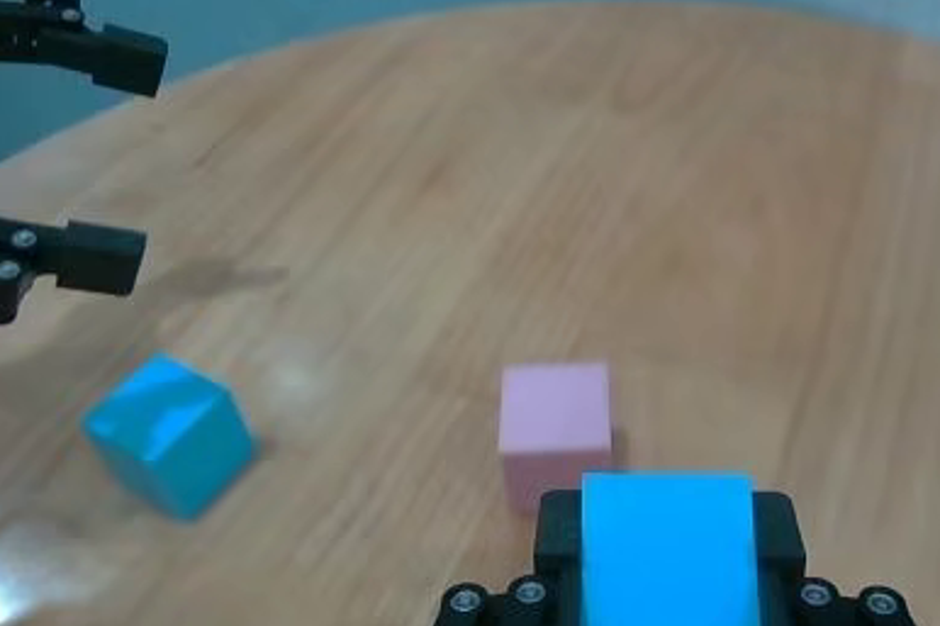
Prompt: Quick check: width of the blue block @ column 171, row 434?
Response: ~0.041 metres

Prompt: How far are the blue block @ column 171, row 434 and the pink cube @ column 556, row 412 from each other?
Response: ~0.106 metres

